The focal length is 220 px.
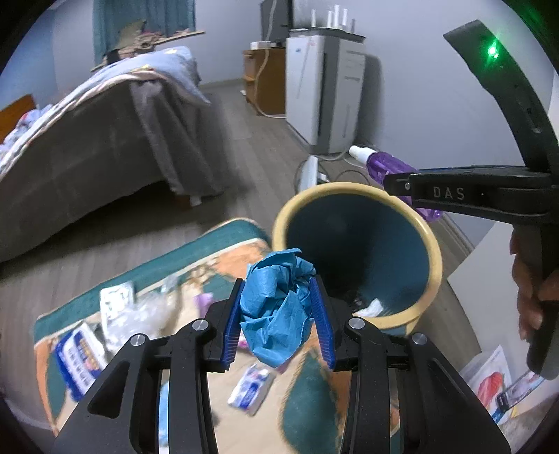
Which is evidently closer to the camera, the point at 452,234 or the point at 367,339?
the point at 367,339

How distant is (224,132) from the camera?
1165 millimetres

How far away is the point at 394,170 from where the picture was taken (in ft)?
0.542

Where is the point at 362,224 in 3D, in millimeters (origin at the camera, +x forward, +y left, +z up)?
(402, -162, 11)

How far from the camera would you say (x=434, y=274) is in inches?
9.60

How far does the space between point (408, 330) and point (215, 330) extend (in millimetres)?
231

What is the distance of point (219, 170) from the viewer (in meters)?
0.876

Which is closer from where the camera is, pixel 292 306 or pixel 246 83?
pixel 292 306

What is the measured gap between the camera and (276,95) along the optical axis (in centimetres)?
126.7

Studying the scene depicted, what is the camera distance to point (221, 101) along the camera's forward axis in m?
1.715

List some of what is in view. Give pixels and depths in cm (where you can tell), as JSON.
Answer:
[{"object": "curtained window", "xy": [139, 21]}, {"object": "wooden cabinet", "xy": [262, 80], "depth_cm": 115.9}, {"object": "patterned rug", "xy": [196, 251], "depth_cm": 29.3}]

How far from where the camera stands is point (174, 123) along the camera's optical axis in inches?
18.89

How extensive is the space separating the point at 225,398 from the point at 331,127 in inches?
39.29

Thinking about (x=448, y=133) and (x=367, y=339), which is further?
(x=448, y=133)

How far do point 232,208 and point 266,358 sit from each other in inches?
26.27

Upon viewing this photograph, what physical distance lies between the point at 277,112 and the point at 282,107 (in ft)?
0.154

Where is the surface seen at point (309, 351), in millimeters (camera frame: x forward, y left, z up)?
(208, -32, -133)

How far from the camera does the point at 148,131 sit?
1.414 feet
